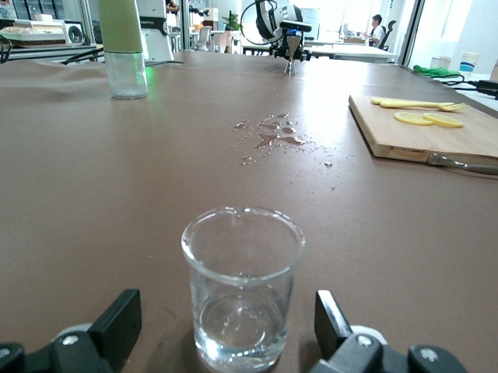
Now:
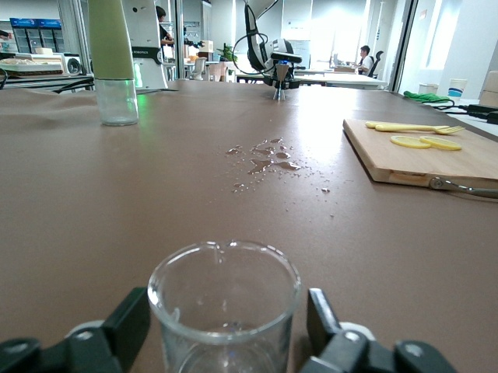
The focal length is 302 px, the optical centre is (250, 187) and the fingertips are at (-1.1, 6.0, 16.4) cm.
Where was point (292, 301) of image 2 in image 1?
[297, 257]
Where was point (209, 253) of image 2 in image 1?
[228, 217]
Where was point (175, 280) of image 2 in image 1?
[200, 238]
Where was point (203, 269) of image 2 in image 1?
[222, 230]
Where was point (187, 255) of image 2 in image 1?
[210, 217]
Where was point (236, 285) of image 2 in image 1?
[250, 244]
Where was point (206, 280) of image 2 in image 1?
[225, 239]
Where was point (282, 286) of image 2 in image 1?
[288, 246]
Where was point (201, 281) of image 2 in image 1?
[221, 240]
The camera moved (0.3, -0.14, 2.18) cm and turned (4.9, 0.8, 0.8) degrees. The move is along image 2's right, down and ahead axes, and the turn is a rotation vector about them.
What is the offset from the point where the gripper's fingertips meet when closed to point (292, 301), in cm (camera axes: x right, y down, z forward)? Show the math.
In image 1: (297, 257)
Lens distortion: small
Without the rotation = (297, 257) rotated by (-4.9, -0.8, -0.8) degrees = (295, 284)
Disparity in y = 284 - 301 = -17 px
Pixels from centre = 284 - 187 = 97 px
Depth = (focal length × move down - pixels from centre × move ahead) / disparity = (302 × (-0.14) - 97 × 2.18) / (-17) = (-42.28 - 211.46) / (-17) = -253.74 / (-17) = 14.9 cm
Right of the camera = (x - centre x) × depth / focal length = (292 - 250) × 14.9 / 302 = 2.1 cm
Down from the camera = (y - centre y) × depth / focal length = (301 - 187) × 14.9 / 302 = 5.6 cm
From the fingertips = (right, down, depth) - fingertips = (2.1, 5.6, 14.9) - (-1.1, 6.0, 16.4) = (3.2, -0.4, -1.5) cm
Would closing now pinch that exact spot? maybe
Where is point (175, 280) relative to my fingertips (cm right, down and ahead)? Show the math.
In image 1: (200, 238)
Lens distortion: small, but there's too little parallax to triangulate reliably
Depth ≈ 14.6 cm
Right of the camera = (x - centre x) × depth / focal length = (175 - 250) × 14.6 / 302 = -3.6 cm
Down from the camera = (y - centre y) × depth / focal length = (280 - 187) × 14.6 / 302 = 4.5 cm
From the fingertips = (right, down, depth) - fingertips = (-3.6, 4.5, 14.6) - (-1.1, 6.0, 16.4) = (-2.5, -1.5, -1.8) cm
Would closing now pinch that exact spot? maybe
